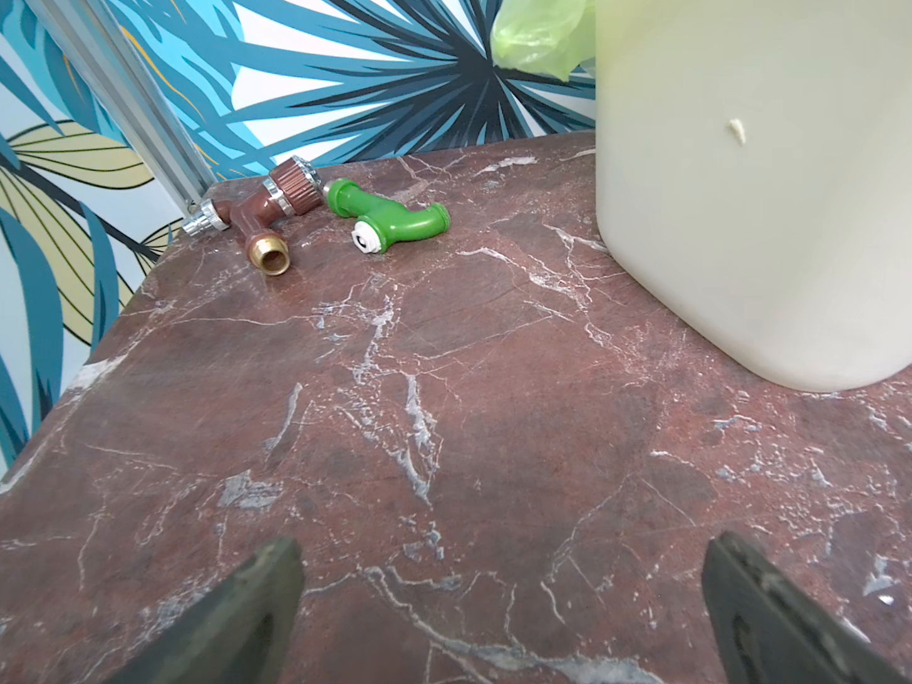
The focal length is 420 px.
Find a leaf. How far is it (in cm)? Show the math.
Position in the image: (82, 155)
Endpoints: (74, 179), (90, 131)
Size in the image = sqrt((90 - 74)**2 + (179 - 131)**2) = 51 px
Real size ~ 4.4 cm
Depth = focal length * real size / size in the image = 420 * 4.4 / 51 = 36.2 cm
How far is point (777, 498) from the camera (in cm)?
17.4
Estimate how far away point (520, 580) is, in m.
0.17
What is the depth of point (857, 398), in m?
0.20
